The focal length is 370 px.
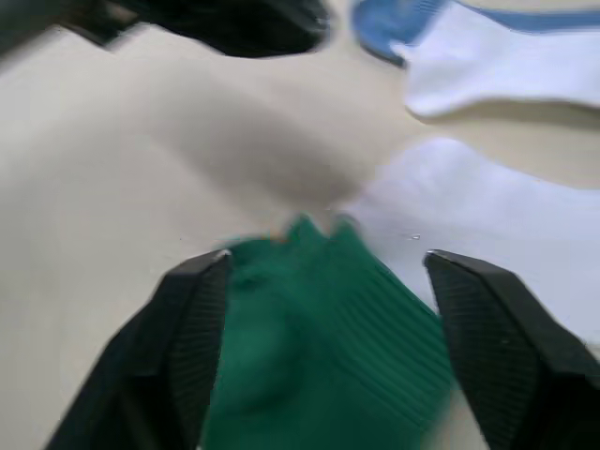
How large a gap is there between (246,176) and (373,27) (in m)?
0.154

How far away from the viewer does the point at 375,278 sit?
161mm

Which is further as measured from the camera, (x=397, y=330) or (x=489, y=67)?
(x=489, y=67)

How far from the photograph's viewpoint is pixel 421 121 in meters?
0.224

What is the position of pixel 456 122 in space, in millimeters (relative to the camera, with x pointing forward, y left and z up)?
(218, -94, 62)

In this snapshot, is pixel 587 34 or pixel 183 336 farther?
pixel 587 34

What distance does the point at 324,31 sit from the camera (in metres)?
0.097

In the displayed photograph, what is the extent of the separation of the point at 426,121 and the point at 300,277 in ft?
0.420

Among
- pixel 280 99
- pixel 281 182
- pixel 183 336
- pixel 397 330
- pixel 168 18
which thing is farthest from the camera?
pixel 280 99

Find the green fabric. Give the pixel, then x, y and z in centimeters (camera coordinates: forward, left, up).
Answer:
[328, 328], at (15.3, -1.2, -4.3)

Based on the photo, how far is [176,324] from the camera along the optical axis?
0.212ft

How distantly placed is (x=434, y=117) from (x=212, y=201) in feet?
0.471

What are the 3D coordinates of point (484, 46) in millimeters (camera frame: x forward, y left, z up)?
(234, -119, 116)

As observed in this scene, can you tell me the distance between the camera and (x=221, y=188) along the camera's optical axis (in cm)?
22.3

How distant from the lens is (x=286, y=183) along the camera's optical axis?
0.708ft

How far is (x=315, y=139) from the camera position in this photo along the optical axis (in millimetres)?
231

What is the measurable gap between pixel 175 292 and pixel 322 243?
113 mm

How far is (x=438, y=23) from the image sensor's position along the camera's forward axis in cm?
24.8
